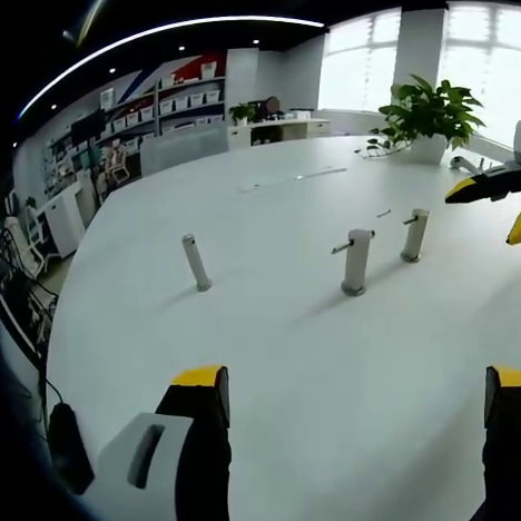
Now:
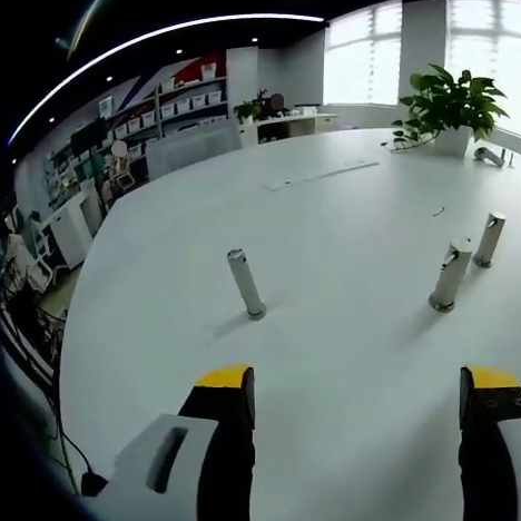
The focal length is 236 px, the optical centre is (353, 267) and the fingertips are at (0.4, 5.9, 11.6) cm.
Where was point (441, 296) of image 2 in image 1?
[350, 281]
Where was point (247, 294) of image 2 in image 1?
[196, 270]
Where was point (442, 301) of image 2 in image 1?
[351, 285]
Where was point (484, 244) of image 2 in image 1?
[411, 240]
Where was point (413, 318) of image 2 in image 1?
[321, 300]
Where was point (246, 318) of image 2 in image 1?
[195, 291]
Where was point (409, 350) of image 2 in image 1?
[310, 323]
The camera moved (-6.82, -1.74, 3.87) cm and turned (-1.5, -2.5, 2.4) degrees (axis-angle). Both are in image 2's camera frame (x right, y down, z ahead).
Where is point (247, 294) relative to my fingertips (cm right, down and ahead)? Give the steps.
In image 1: (196, 270)
Lens distortion: too large to triangulate
Estimated depth ≈ 17.0 cm
Right of the camera ≈ -8.3 cm
Down from the camera ≈ 2.1 cm
From the fingertips = (right, down, depth) - fingertips = (-8.3, 2.1, 17.0) - (0.4, 5.9, 11.6) = (-8.7, -3.8, 5.4) cm
Between the fingers? no
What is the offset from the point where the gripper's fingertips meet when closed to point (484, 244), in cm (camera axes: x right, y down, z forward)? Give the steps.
In image 1: (411, 240)
Lens distortion: too large to triangulate
Estimated depth ≈ 23.4 cm
Right of the camera ≈ 14.8 cm
Down from the camera ≈ -2.6 cm
From the fingertips = (right, down, depth) - fingertips = (14.8, -2.6, 23.4) - (0.4, 5.9, 11.6) = (14.4, -8.5, 11.8) cm
Between the fingers? no
